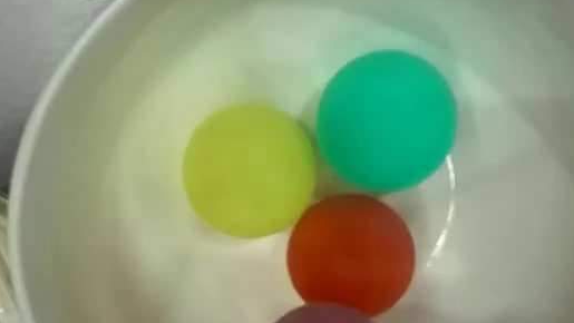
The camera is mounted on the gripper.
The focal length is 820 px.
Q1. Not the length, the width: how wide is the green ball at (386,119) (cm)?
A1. 4.0 cm

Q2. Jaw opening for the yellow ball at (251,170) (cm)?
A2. 4.0 cm

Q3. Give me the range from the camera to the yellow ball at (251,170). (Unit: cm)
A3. 24.0 cm

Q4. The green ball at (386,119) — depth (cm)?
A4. 22.8 cm

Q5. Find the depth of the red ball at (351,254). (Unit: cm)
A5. 24.2 cm

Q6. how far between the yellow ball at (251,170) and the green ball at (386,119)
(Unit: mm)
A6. 42 mm

